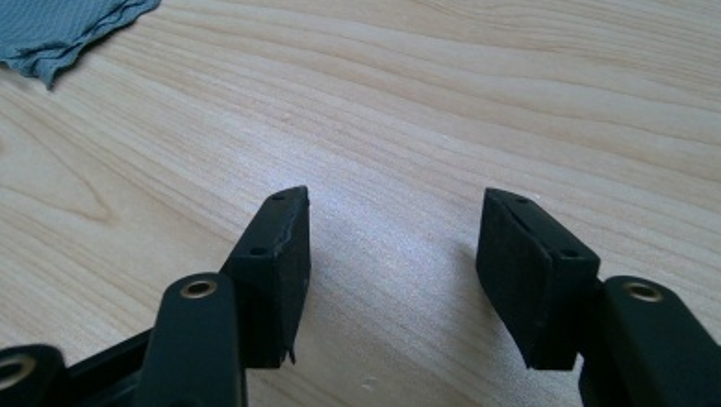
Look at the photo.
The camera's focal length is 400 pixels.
Operator: how far the surface at column 629, row 241 from the surface at column 573, row 45
(in metres)
Robot: Approximately 0.083 m.
Operator: Depth to the surface at column 84, row 12, please. (in metres)
Robot: It's 0.161 m away.
Operator: the camera and the surface at column 629, row 241 more than 0.3 m apart?
Robot: No
Operator: More than 0.1 m between the camera and the surface at column 547, row 256?
Robot: No
Operator: camera to the surface at column 165, row 174 distance pls
(in metres)
Robot: The depth is 0.125 m.
Operator: What is the direct line distance between the surface at column 499, row 97 and the surface at column 482, row 36 in metres?
Robot: About 0.033 m, straight-line.
